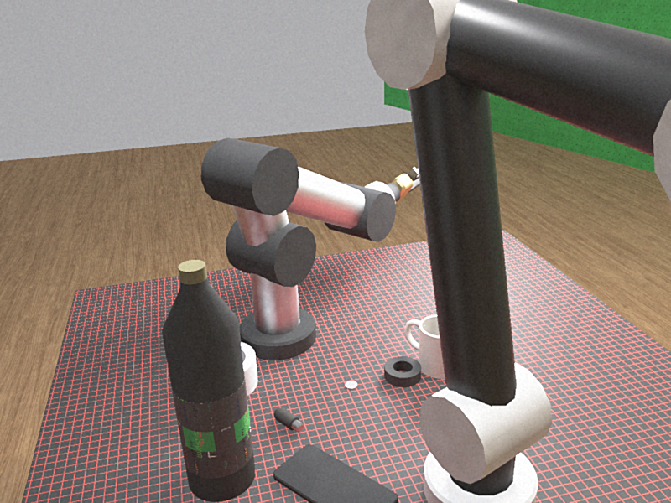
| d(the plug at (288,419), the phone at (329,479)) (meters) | 0.123 |
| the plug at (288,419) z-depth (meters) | 0.885 |
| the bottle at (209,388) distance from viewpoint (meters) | 0.703 |
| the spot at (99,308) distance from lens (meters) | 1.238 |
